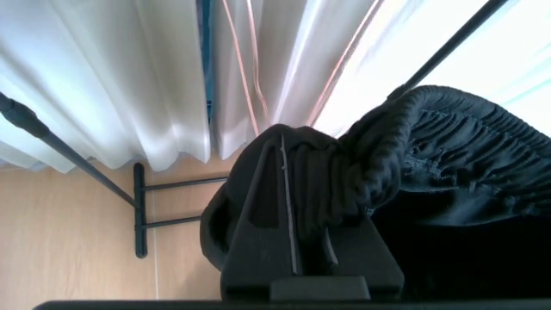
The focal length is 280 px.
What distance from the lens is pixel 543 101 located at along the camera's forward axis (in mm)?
1188

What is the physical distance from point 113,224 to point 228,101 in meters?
0.756

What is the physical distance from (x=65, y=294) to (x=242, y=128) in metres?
0.893

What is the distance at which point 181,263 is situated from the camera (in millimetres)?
1137

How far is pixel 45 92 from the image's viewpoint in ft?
2.371

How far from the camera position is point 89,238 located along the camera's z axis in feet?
3.677

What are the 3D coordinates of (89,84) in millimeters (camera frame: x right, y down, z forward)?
(-482, -183, 743)

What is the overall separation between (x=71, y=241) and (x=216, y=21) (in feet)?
3.474

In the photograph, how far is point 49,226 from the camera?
3.673ft

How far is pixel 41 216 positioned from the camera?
1131 millimetres

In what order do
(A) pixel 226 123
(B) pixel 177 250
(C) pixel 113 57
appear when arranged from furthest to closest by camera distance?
1. (B) pixel 177 250
2. (A) pixel 226 123
3. (C) pixel 113 57

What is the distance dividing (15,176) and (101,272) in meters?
0.567

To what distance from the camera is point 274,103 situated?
92.8 cm

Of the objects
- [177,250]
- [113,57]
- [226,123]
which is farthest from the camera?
[177,250]

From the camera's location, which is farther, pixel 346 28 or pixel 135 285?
pixel 135 285

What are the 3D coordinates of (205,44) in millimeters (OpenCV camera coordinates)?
(-160, -264, 678)

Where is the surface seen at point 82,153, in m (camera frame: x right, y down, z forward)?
(-0.774, -0.001, 1.145)

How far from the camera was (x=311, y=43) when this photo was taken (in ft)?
2.637

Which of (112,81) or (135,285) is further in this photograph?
(135,285)

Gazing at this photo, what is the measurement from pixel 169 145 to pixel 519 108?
156.9 centimetres

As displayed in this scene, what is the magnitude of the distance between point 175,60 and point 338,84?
1.648 feet

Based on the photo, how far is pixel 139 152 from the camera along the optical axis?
3.826ft

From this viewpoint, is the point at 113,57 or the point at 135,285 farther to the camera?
the point at 135,285
